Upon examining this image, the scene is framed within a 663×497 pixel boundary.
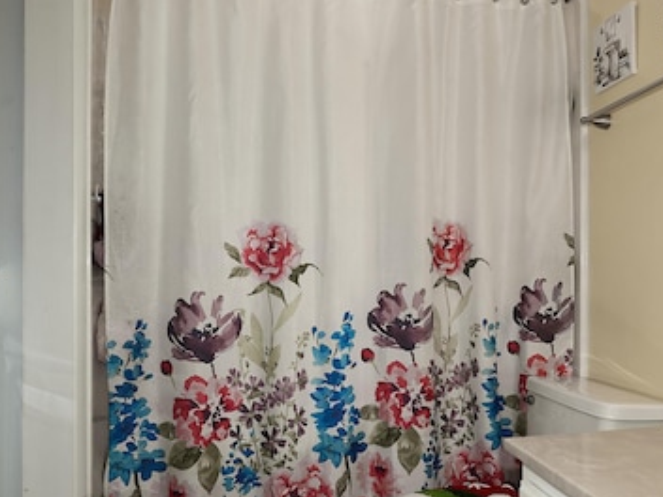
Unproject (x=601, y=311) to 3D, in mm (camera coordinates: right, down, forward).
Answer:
(881, 205, 1771)

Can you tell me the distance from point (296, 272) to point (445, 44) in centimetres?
90

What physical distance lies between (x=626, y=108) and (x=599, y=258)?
1.56ft

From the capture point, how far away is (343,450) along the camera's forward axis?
1.79m

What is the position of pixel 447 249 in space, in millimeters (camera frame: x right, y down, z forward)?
(386, 5, 1852)

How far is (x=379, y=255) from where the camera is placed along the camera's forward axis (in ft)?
6.05

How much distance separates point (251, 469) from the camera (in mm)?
1776

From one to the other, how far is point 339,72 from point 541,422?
127 cm

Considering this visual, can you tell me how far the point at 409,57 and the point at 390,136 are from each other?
0.27 meters

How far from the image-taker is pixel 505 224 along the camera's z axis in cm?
188

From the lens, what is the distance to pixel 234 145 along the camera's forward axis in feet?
5.93

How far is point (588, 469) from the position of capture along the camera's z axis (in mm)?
886

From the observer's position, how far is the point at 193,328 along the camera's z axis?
5.77 feet

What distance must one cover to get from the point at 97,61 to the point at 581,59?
154cm

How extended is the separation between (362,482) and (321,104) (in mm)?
1222

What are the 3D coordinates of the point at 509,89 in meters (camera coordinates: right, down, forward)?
(0.61, -0.54, 1.91)

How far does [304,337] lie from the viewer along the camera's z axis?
1.80 metres

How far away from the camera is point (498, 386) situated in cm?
185
